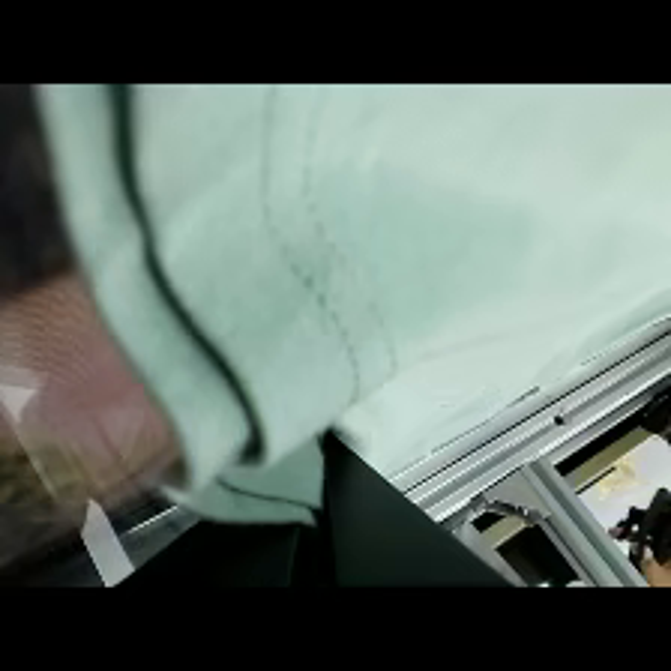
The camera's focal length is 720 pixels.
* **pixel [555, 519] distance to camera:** 15.8 inches
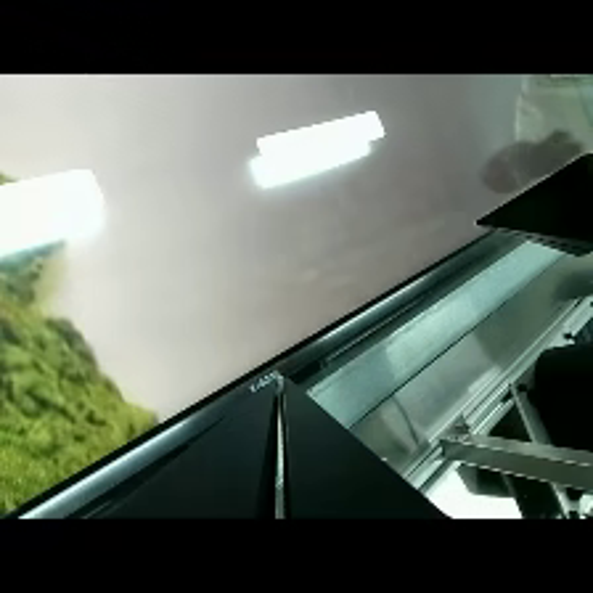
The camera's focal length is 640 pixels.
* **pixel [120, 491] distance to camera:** 12.7 inches
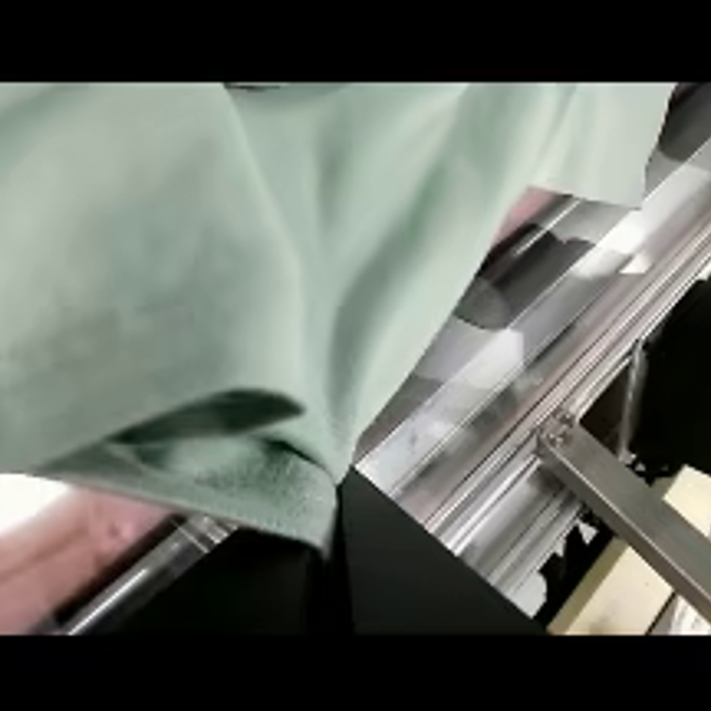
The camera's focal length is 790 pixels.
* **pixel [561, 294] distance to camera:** 18.0 inches
